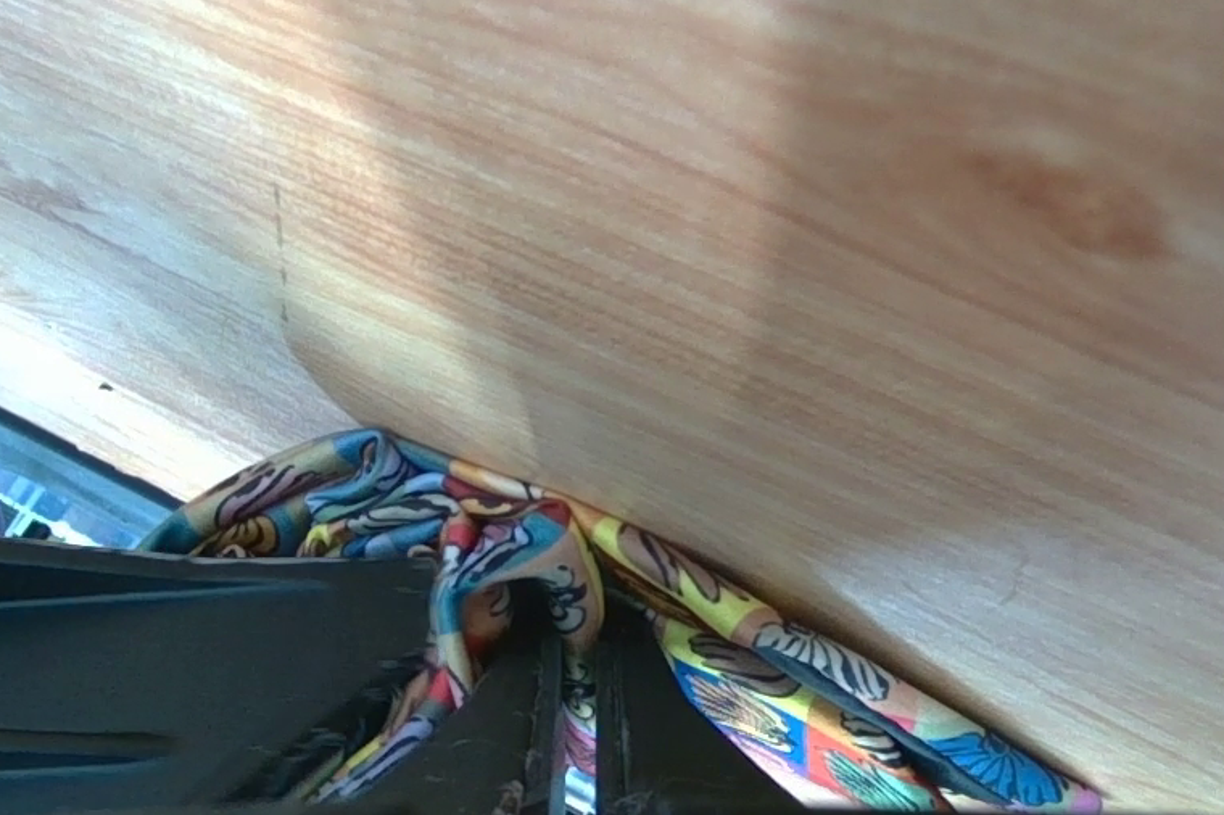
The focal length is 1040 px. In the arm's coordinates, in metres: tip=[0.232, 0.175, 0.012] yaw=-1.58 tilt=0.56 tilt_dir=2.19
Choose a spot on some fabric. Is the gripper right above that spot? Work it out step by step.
Fabric: pixel (356, 495)
Spot straight below the gripper: (608, 579)
Error right in the picture ≈ -0.031 m
Error up in the picture ≈ 0.021 m
Picture right, in the arm's axes = (cos(yaw), sin(yaw)) = (cos(-1.58), sin(-1.58)) = (-0.009, -1.000)
Picture up, in the arm's axes = (-sin(yaw), cos(yaw)) = (1.000, -0.009)
Move = error right × picture right + error up × picture up = -0.031 × (-0.009, -1.000) + 0.021 × (1.000, -0.009) = (0.021, 0.031) m
Target = tip + move = (0.232, 0.175) + (0.021, 0.031) = (0.253, 0.206) m
Distance to move = √(0.021² + 0.031²) = 0.037 m
Lined up (within 0.02 m)? 0.037 ≥ 0.02, so no
